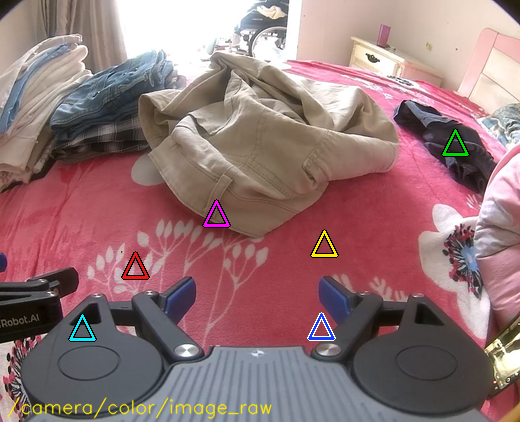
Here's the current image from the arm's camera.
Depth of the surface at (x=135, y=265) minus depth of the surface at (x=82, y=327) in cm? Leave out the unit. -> 20.9
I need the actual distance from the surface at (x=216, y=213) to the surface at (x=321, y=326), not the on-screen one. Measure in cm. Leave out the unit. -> 16.5
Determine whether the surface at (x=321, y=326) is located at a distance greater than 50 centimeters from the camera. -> no
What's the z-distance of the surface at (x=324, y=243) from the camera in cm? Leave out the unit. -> 26.9
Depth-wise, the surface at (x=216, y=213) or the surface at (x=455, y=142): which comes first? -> surface at (x=216, y=213)
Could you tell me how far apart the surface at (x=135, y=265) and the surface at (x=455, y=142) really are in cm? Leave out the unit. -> 59.3
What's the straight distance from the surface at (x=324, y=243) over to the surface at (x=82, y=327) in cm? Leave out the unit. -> 25.3
